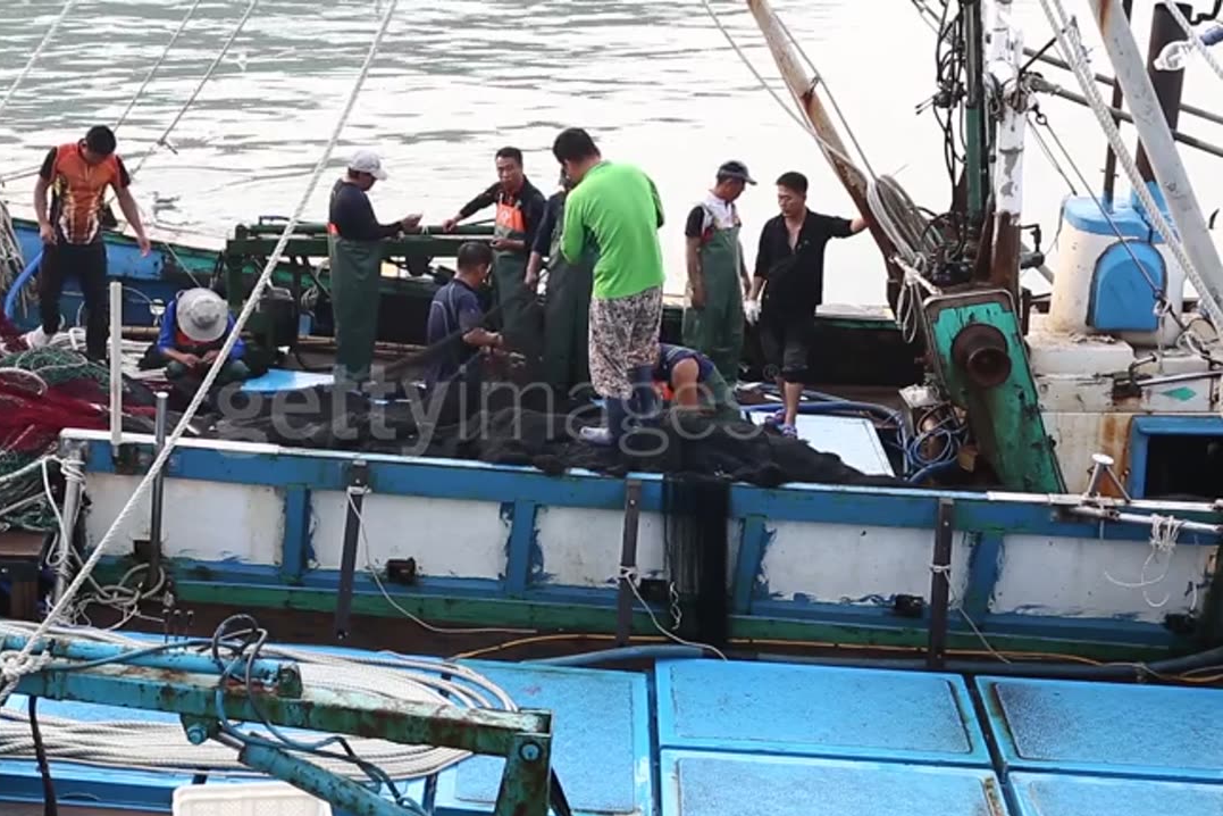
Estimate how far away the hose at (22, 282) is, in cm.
2126.6
